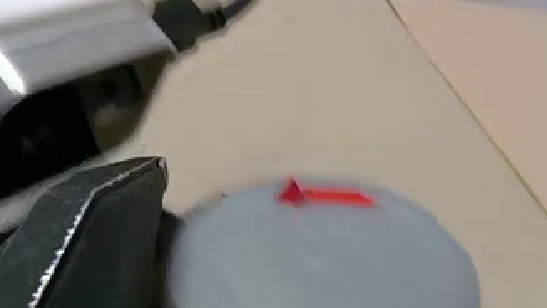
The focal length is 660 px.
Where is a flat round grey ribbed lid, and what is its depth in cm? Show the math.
Pixel: (322, 280)
Edge pixels: (171, 300), (479, 300)
Span in pixels = 479 - 171 = 308 px
True span ≈ 4.2 cm
Depth = focal length * true span / span in pixels = 660 * 4.2 / 308 = 9.0 cm
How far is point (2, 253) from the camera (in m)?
0.068
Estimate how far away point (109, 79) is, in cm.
13.2
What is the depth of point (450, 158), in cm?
44.8
